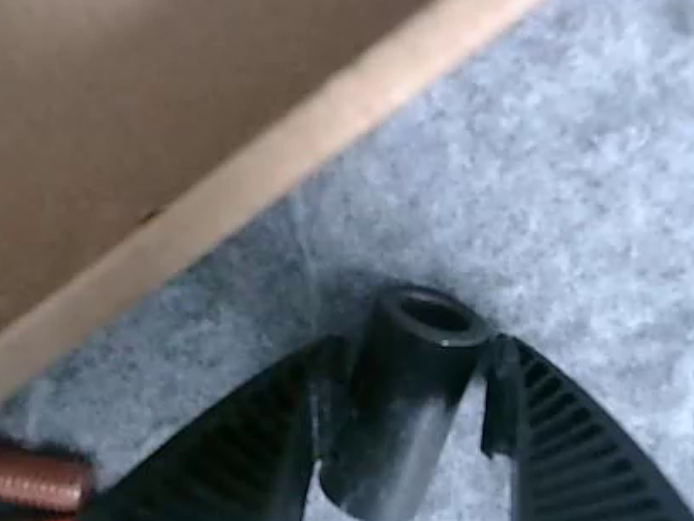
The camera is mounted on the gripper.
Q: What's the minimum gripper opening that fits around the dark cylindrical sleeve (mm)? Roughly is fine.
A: 16 mm
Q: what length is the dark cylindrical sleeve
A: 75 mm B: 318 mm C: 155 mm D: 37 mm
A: D
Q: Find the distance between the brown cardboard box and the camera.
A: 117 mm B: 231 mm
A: A
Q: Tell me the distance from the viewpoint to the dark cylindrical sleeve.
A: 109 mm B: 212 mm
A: A
